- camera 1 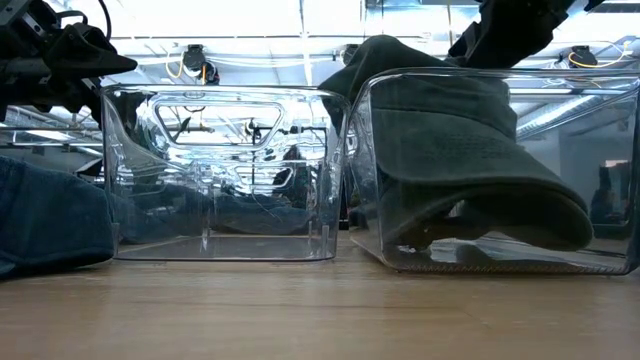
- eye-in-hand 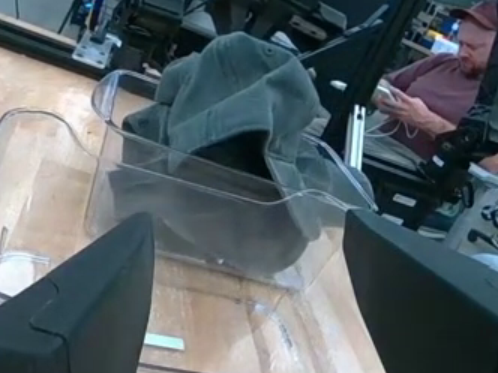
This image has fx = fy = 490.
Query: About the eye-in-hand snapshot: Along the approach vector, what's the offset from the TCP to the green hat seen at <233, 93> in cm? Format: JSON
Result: {"value_cm": 25.2}
